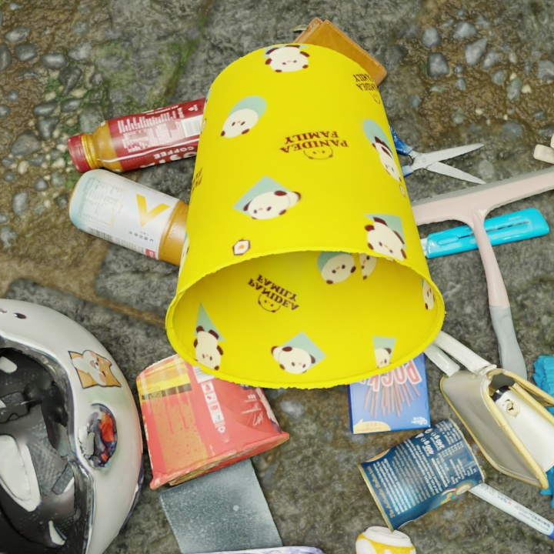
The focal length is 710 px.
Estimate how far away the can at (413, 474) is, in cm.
72.8
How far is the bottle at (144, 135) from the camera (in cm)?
75.9
